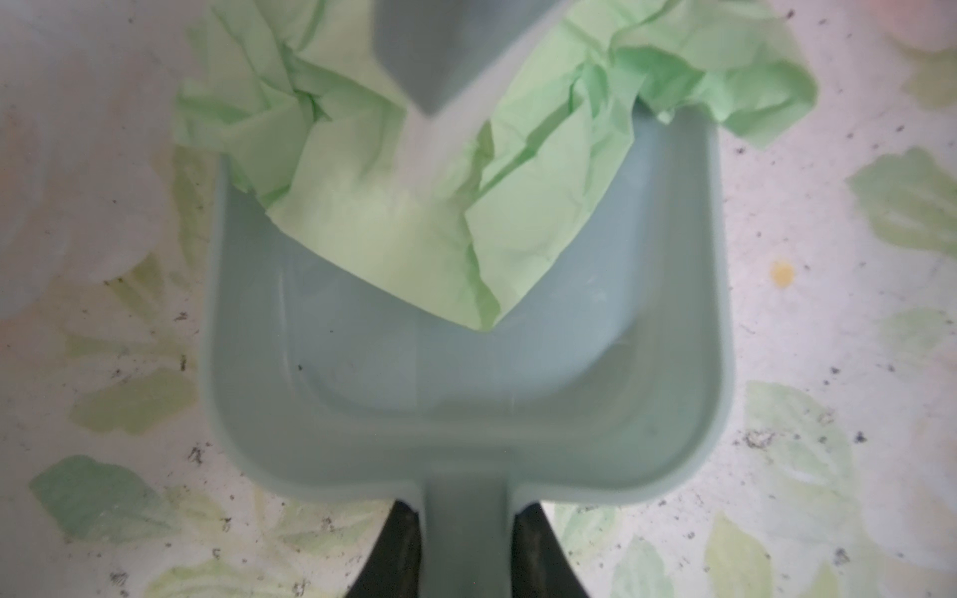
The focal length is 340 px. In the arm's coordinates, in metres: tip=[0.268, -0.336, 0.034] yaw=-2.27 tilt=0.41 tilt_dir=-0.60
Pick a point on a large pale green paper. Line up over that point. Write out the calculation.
Large pale green paper: at (297, 104)
Where the gripper would land: (464, 482)
Gap right in the image ≈ -0.040 m
Gap up in the image ≈ 0.092 m
Image right, in the arm's axes = (cos(yaw), sin(yaw)) = (cos(-2.27), sin(-2.27)) = (-0.644, -0.765)
Image up, in the arm's axes = (-sin(yaw), cos(yaw)) = (0.765, -0.644)
Move = gap right × image right + gap up × image up = -0.040 × (-0.644, -0.765) + 0.092 × (0.765, -0.644) = (0.096, -0.029) m
Goal = tip + move = (0.268, -0.336) + (0.096, -0.029) = (0.364, -0.365) m
Distance to move = √(0.096² + (-0.029)²) = 0.100 m
Lined up before moving (within 0.02 m)? 0.100 ≥ 0.02, so no
